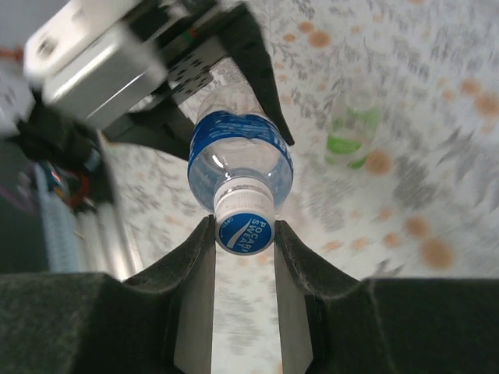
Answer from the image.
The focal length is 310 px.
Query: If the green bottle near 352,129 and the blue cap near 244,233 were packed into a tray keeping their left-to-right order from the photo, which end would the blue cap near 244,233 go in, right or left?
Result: Left.
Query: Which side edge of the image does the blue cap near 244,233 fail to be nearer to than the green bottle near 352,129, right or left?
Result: Right.
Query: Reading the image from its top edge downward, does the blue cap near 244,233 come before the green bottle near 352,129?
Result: No.
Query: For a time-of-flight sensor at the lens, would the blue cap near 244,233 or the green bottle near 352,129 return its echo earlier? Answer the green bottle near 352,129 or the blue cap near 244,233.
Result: The blue cap.
